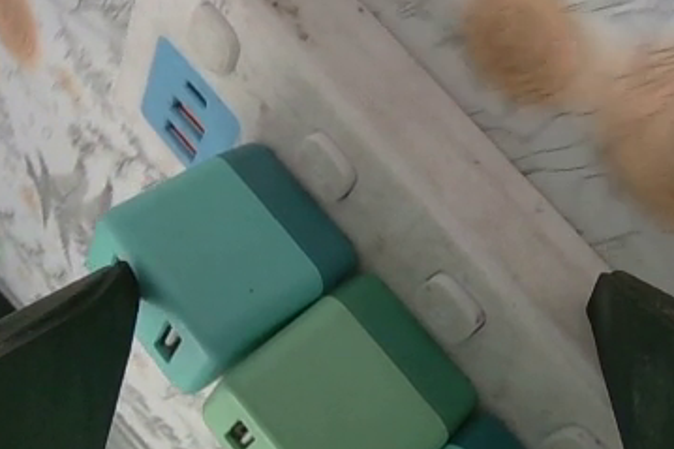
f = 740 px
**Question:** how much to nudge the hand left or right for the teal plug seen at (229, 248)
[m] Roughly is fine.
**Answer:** 0.03 left

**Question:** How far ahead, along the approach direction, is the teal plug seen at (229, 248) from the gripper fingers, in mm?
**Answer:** 9

